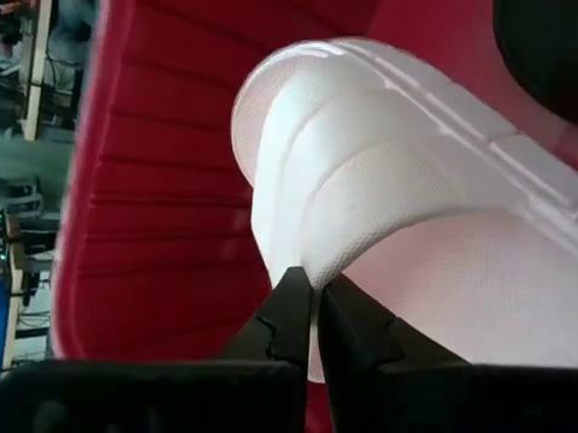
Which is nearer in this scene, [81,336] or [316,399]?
[81,336]

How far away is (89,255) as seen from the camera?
0.907 feet

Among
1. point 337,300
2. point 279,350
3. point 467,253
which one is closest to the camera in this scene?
point 279,350

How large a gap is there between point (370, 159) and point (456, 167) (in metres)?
0.020

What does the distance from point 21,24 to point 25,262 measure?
1.619m

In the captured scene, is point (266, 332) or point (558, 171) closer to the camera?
point (266, 332)

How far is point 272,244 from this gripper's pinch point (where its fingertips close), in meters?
0.028

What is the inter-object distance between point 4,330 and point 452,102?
3.429 meters

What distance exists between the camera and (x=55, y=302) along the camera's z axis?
0.283m

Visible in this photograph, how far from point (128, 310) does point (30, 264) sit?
9.672ft

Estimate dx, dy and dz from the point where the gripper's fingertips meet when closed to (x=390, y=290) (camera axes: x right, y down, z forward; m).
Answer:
(0.030, 0.006, 0.029)

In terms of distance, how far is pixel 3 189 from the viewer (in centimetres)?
413.1

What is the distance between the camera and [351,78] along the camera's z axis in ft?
0.384

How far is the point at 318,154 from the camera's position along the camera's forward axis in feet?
0.358

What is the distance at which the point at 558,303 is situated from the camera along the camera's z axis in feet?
0.353

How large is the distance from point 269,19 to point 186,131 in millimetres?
95

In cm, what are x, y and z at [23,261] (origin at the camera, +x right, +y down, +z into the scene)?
(-187.8, 31.9, 266.5)

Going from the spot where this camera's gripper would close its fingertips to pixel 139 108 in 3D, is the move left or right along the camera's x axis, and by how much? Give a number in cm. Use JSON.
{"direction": "left", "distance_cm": 10.1}

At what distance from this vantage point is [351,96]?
4.44 inches

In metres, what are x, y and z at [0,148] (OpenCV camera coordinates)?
(-3.110, -0.734, 4.060)

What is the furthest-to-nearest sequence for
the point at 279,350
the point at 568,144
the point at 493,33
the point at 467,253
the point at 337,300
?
1. the point at 493,33
2. the point at 568,144
3. the point at 467,253
4. the point at 337,300
5. the point at 279,350

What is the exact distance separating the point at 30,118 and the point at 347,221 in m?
2.866

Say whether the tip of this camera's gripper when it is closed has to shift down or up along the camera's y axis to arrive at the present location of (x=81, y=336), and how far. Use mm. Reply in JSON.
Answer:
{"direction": "down", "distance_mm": 68}

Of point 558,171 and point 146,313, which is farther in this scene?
point 146,313

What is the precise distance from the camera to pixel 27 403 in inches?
1.37

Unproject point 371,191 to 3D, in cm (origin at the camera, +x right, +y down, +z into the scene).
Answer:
(2.0, -0.6, 9.3)

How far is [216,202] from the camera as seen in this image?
1.059 feet
